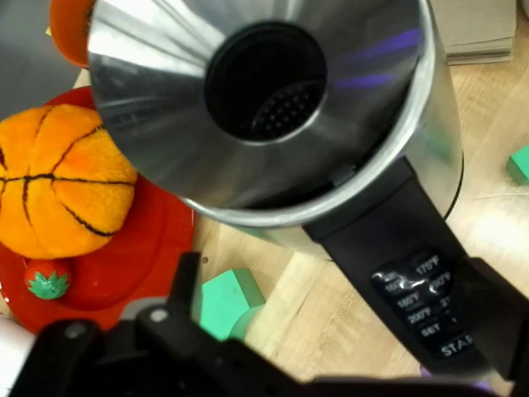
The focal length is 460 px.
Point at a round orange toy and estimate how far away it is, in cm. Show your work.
Pixel: (57, 174)
Endpoints: (48, 106), (62, 257)
Size in the image = sqrt((62 - 48)^2 + (257 - 106)^2) = 152 px
Actual size: about 13.1 cm
Depth = focal length * actual size / size in the image = 460 * 13.1 / 152 = 39.6 cm
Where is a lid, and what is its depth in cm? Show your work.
Pixel: (248, 84)
Endpoints: (95, 101), (402, 101)
Size in the image = 402 - 95 = 307 px
Actual size: about 9.6 cm
Depth = focal length * actual size / size in the image = 460 * 9.6 / 307 = 14.4 cm
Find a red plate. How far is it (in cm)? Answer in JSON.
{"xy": [123, 274], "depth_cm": 44.4}
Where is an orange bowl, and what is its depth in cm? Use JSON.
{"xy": [76, 14], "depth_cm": 43.9}
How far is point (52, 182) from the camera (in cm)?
36.9
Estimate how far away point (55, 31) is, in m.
0.419
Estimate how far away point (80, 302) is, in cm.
46.0
